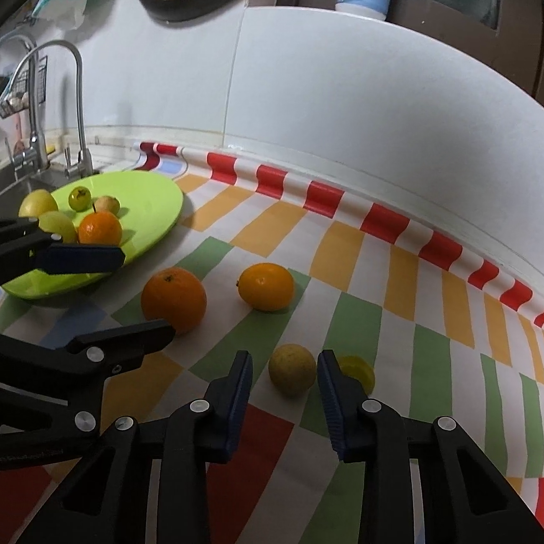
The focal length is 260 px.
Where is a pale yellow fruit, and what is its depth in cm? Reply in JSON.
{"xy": [291, 365], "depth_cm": 13.0}
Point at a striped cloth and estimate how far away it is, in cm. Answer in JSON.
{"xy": [447, 348], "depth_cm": 18.3}
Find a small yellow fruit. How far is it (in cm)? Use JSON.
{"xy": [351, 365], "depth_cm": 13.3}
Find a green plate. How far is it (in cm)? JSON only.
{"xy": [151, 201], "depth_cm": 23.5}
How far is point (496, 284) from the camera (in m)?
0.240
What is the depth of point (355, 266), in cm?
23.4
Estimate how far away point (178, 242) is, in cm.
21.3
